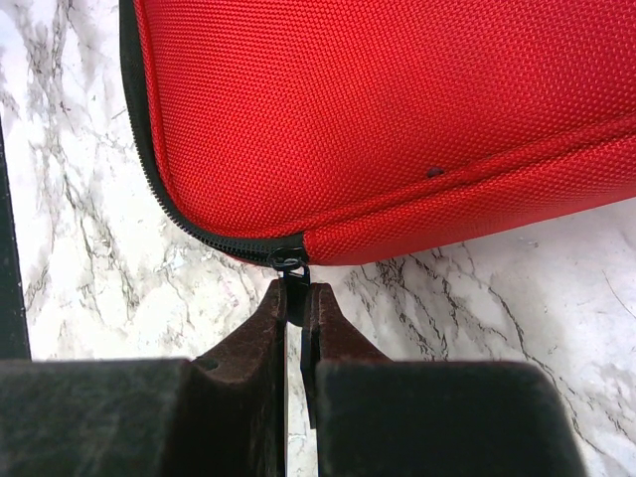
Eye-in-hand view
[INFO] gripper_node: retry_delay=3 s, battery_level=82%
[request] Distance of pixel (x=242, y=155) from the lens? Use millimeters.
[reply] 136 mm
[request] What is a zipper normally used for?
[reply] Opening and closing an item
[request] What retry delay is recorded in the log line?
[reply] 3 s
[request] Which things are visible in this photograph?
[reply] A red fabric case with a black zipper, a marble-patterned surface and black gripper fingers are visible.
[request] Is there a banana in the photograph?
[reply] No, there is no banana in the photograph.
